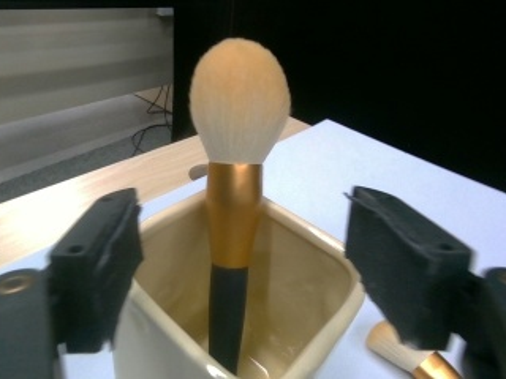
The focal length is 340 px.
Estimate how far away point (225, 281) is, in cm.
14.7
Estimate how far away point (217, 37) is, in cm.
116.8
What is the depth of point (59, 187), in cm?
35.7
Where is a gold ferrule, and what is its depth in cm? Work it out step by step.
Location: (234, 179)
Endpoints: (234, 165), (234, 267)
Size in pixels = 267 - 165 = 102 px
Real size: about 4.3 cm
Depth = focal length * real size / size in pixels = 340 * 4.3 / 102 = 14.3 cm
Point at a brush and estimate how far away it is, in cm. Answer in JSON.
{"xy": [239, 90], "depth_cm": 13.0}
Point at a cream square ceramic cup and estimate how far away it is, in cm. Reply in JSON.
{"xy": [304, 288], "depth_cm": 16.1}
